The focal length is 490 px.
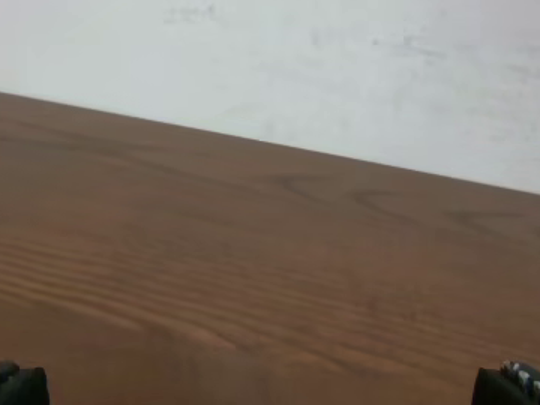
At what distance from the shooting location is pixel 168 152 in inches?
21.84

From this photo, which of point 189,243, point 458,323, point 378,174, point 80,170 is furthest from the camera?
point 378,174

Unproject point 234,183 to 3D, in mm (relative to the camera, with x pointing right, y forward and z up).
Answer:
(-37, 515, 19)

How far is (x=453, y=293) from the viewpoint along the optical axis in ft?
1.339

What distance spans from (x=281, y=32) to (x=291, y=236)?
253 mm

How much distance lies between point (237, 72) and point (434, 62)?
226 mm

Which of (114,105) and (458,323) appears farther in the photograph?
(114,105)

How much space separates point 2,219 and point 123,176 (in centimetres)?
12.6

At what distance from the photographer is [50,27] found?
587 millimetres

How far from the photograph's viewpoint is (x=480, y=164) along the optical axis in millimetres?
608

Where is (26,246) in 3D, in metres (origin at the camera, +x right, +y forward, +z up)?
(-0.190, 0.374, -0.034)

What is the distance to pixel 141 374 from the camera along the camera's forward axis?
0.288 m

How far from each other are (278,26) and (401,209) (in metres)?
0.247

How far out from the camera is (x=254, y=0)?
54.8 cm

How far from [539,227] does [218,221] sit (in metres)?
0.356

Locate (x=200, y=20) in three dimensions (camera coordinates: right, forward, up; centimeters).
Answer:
(-8.0, 56.5, 20.9)

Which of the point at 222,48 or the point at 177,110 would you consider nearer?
the point at 222,48

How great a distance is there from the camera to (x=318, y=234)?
1.492 feet

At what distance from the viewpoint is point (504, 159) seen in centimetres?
60.2

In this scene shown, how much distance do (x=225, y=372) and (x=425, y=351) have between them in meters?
0.144

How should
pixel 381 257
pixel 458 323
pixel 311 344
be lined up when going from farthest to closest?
pixel 381 257 > pixel 458 323 > pixel 311 344

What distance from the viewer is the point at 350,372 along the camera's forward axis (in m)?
0.315

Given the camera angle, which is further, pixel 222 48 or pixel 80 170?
pixel 222 48
